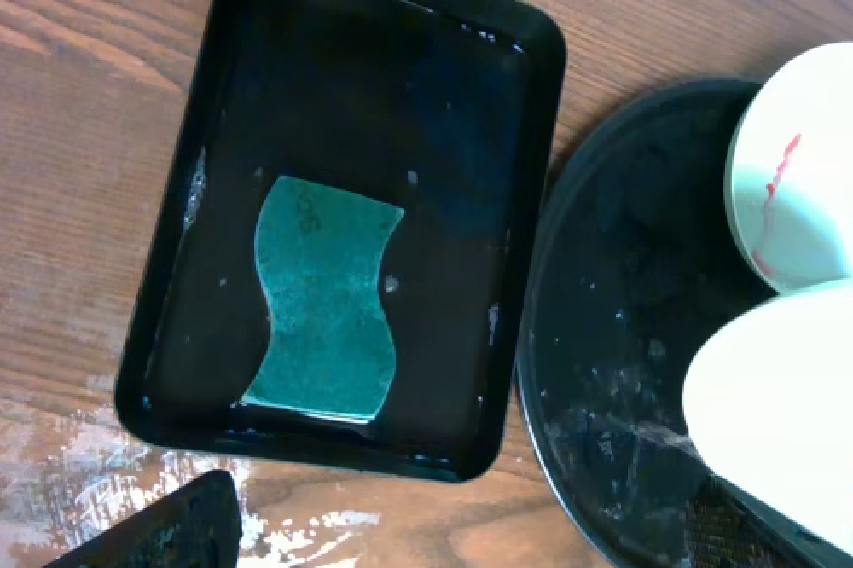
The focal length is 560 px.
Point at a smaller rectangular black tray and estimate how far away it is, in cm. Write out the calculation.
Pixel: (364, 94)
Edge pixels: (165, 195), (529, 256)
Span in the image = √((529 - 165)² + (256 - 195)²) = 369 px
Physical span ≈ 19.6 cm
Distance from the camera = focal length · physical span / span in the image = 560 · 19.6 / 369 = 29.7 cm
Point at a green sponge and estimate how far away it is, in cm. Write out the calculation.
Pixel: (326, 227)
Edge pixels: (316, 415), (333, 188)
Span in the image = √((333 - 316)² + (415 - 188)²) = 228 px
Physical span ≈ 12.6 cm
Distance from the camera = focal length · physical span / span in the image = 560 · 12.6 / 228 = 30.9 cm
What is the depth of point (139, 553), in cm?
6.8
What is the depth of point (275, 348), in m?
0.294
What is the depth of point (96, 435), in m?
0.275
